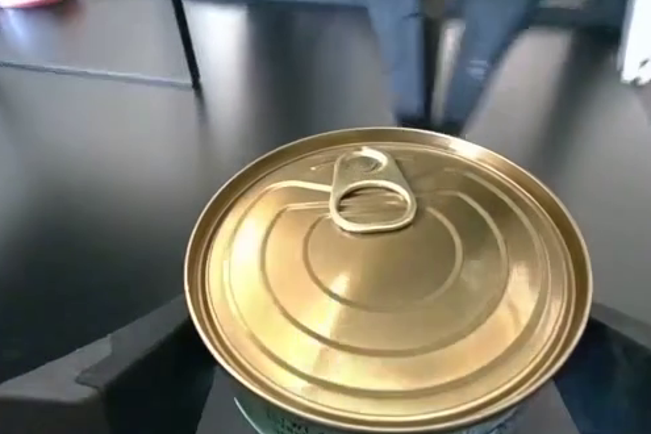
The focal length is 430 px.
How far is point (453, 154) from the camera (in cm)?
11.2
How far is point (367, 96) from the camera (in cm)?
30.4
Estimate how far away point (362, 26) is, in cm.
40.0
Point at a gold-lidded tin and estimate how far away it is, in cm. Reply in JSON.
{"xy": [388, 276], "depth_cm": 8.9}
